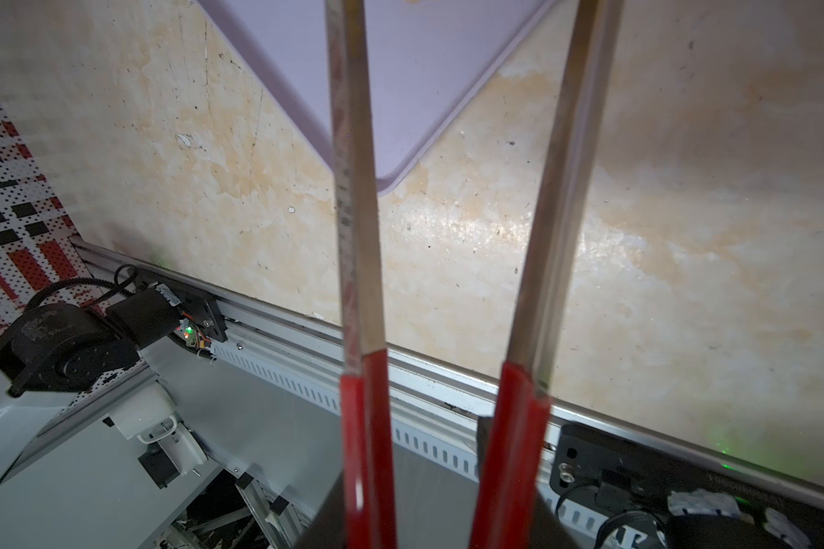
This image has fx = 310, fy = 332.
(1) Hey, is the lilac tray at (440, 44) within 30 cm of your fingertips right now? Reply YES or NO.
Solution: YES
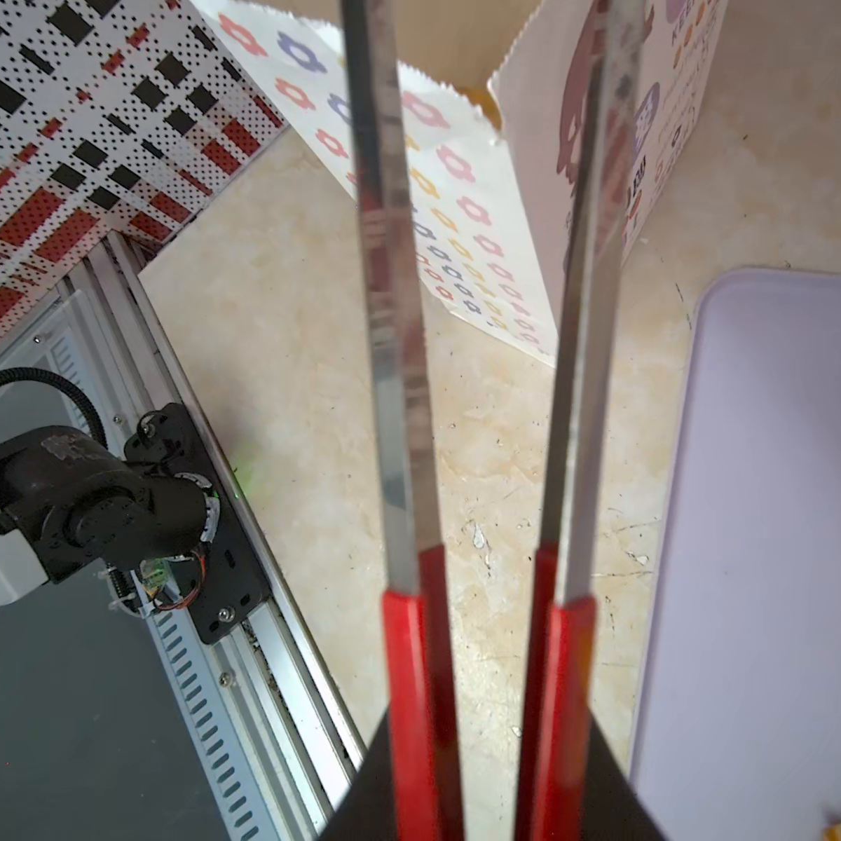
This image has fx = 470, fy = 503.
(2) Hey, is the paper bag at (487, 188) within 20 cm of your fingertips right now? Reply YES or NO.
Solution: YES
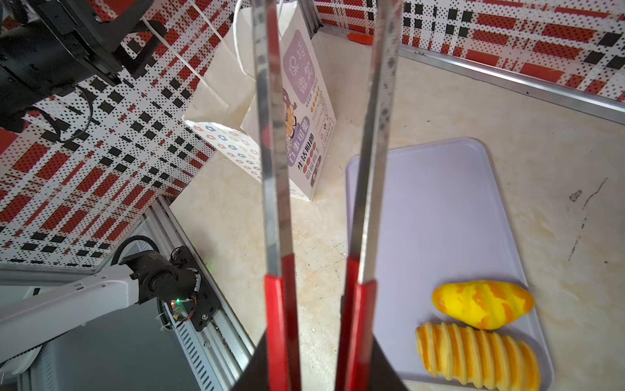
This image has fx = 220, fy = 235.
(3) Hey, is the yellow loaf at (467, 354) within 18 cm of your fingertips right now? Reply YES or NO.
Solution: NO
